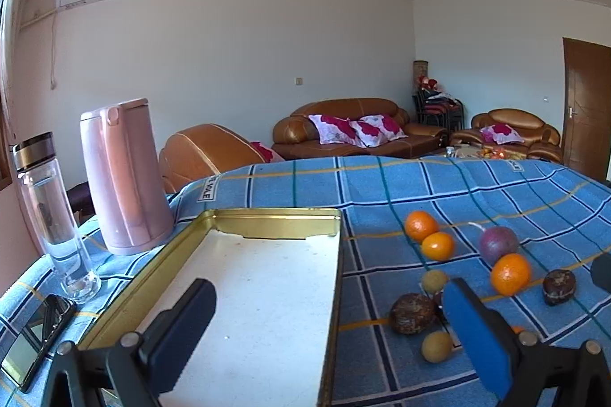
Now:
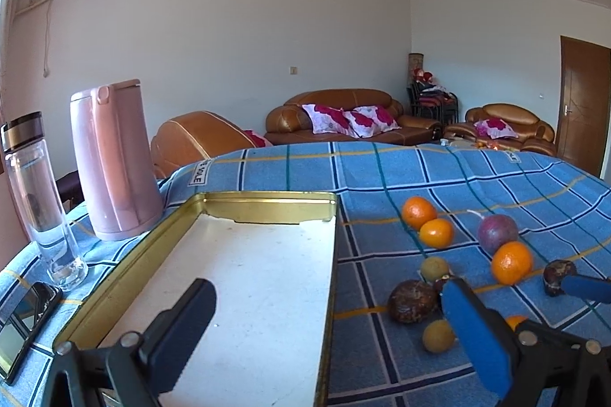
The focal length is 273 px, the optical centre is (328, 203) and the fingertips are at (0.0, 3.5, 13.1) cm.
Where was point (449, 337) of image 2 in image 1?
[447, 348]
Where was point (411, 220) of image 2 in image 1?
[413, 233]
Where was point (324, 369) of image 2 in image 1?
[326, 377]
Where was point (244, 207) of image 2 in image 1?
[252, 223]
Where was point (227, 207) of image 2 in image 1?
[235, 223]
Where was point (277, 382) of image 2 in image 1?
[283, 390]
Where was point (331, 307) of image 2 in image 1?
[335, 320]
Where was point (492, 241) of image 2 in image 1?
[492, 253]
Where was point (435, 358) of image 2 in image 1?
[433, 367]
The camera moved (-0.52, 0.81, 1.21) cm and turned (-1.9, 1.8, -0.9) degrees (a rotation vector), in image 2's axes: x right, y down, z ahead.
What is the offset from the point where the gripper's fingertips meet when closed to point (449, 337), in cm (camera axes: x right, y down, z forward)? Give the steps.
In image 1: (447, 348)
Lens distortion: large, but it mostly cancels out here
Corrected for the turn = (447, 348) rotated by (1.9, -1.8, 0.9) degrees = (433, 337)
Disparity in x = 433 - 449 = -16 px
Pixels from centre = 433 - 328 = 105 px
Depth = (focal length × move right - pixels from centre × move ahead) / disparity = (273 × (-0.52) - 105 × 1.21) / (-16) = (-141.96 - 127.05) / (-16) = -269.01 / (-16) = 16.8 cm
Right of the camera ≈ 8.9 cm
Down from the camera ≈ 9.8 cm
Offset = (right, down, depth) - fingertips = (8.9, 9.8, 16.8) - (0.0, 3.5, 13.1) = (8.9, 6.3, 3.7) cm
Between the fingers? no
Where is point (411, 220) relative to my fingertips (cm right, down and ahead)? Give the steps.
In image 1: (413, 233)
Lens distortion: small
Corrected for the turn = (413, 233) rotated by (1.9, -1.8, 0.9) degrees = (403, 225)
Disparity in x = 403 - 411 = -8 px, too small to triangulate
Depth ≈ 32.7 cm
Right of the camera ≈ 10.3 cm
Down from the camera ≈ 2.1 cm
Offset = (right, down, depth) - fingertips = (10.3, 2.1, 32.7) - (0.0, 3.5, 13.1) = (10.3, -1.4, 19.6) cm
Between the fingers? no
